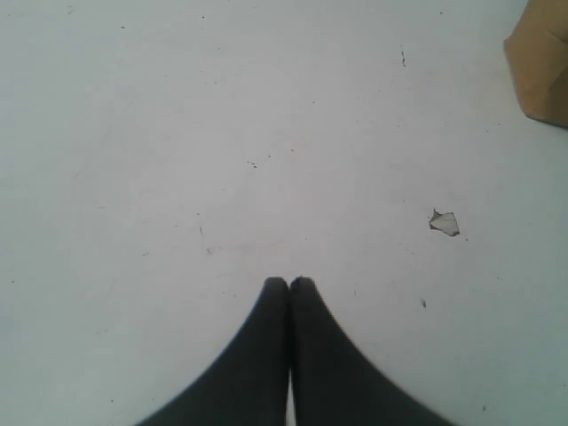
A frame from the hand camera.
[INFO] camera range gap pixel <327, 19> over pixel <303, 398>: 400 millimetres
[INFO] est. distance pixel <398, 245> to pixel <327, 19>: 290 millimetres
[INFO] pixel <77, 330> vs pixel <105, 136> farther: Pixel <105, 136>
